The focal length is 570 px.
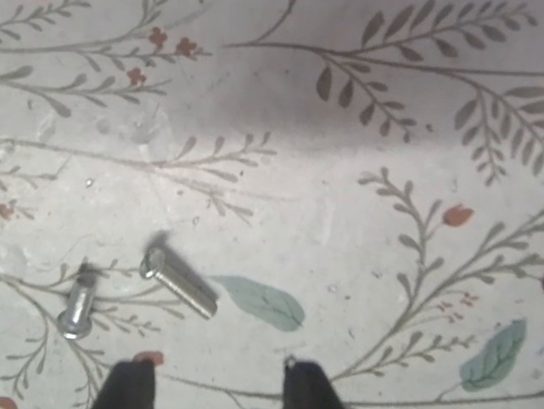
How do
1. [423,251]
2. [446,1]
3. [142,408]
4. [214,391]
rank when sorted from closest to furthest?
1. [142,408]
2. [446,1]
3. [423,251]
4. [214,391]

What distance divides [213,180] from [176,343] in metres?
0.05

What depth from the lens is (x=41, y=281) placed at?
150 millimetres

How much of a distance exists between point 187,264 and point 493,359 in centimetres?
8.2

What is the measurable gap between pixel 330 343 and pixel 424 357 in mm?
25

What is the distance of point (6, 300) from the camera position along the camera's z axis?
153 mm

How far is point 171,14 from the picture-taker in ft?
0.38

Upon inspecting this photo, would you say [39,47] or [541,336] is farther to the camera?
[541,336]

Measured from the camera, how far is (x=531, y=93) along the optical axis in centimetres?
12.9

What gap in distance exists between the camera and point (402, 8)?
0.389 feet

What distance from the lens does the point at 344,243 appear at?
0.480 feet

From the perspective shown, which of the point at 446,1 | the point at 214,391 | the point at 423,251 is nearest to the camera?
the point at 446,1

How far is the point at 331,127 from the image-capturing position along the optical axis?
0.13 metres

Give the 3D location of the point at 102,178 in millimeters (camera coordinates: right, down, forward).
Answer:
(-41, -6, 136)

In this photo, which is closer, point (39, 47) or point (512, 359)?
point (39, 47)

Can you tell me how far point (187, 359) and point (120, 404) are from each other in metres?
0.08

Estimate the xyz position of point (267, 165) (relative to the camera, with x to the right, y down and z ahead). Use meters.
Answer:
(-0.001, -0.009, 0.136)

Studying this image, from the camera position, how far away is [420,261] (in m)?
0.15

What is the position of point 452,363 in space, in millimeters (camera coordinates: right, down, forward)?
(46, 36, 165)

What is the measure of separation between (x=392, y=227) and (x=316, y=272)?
22mm

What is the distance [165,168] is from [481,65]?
0.07m

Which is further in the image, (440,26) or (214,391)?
(214,391)

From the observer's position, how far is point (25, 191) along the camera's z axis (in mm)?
137
